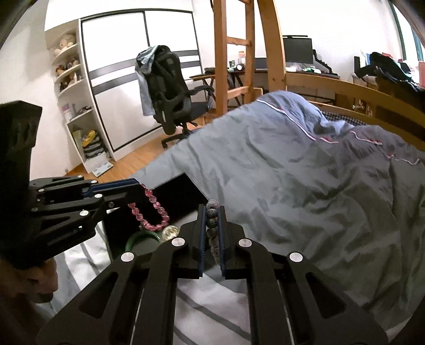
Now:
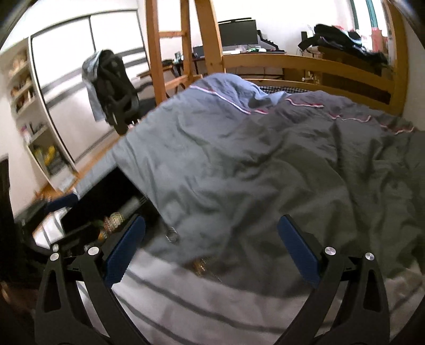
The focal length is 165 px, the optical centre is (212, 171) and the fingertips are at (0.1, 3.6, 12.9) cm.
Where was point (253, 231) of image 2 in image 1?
[321, 265]
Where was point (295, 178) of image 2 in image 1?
[360, 217]
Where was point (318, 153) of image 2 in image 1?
[381, 195]
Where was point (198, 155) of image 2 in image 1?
[269, 177]
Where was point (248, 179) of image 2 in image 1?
[317, 211]
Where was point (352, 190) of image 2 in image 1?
[401, 235]
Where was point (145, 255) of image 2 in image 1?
[206, 280]
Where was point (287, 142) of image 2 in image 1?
[355, 179]
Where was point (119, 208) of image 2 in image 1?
[176, 222]
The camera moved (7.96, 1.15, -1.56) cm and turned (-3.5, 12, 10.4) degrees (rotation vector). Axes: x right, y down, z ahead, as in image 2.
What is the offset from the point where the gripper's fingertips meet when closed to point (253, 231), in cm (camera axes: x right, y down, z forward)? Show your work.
In image 1: (321, 265)
Lens distortion: too large to triangulate
Depth ≈ 22.4 cm
Right of the camera ≈ 5.9 cm
Down from the camera ≈ 8.6 cm
Offset = (right, down, depth) - fingertips = (5.9, 8.6, 22.4) - (0.1, 3.6, 12.9) = (5.8, 5.0, 9.5) cm
Between the fingers? no
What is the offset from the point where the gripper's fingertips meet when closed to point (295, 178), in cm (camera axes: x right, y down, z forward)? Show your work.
In image 1: (360, 217)
Lens distortion: too large to triangulate
Depth ≈ 25.3 cm
Right of the camera ≈ 14.1 cm
Down from the camera ≈ 1.1 cm
Offset = (right, down, depth) - fingertips = (14.1, 1.1, 25.3) - (0.1, 3.6, 12.9) = (14.0, -2.5, 12.4) cm
Between the fingers? no
